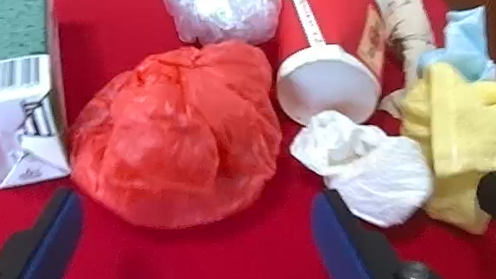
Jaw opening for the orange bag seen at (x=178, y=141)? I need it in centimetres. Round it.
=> 8 cm.
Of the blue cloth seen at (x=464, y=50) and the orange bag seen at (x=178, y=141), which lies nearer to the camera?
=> The orange bag.
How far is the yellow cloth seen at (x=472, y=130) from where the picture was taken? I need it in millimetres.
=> 136 mm.
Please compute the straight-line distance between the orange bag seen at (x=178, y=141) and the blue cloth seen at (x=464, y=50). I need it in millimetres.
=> 170 mm.
